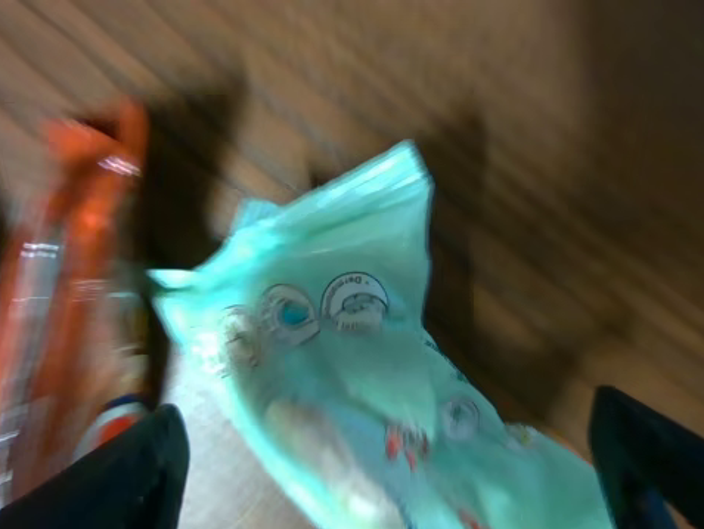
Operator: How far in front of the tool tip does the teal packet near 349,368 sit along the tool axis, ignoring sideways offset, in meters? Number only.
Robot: 0.022
